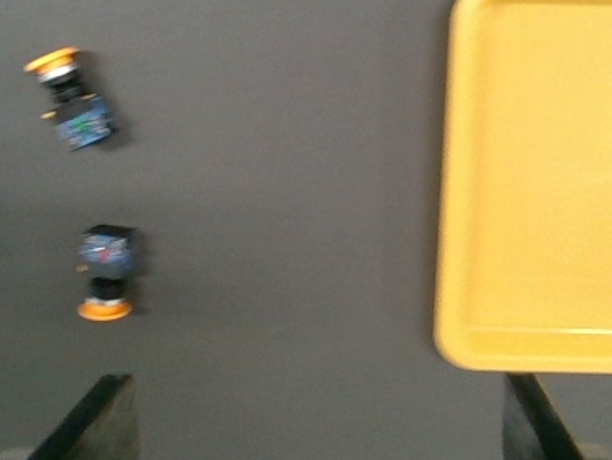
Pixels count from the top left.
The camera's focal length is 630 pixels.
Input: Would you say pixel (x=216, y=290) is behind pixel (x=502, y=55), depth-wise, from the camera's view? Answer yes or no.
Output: Yes
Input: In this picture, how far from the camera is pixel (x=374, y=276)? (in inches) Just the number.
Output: 22.1
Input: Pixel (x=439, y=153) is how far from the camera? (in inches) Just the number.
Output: 20.4
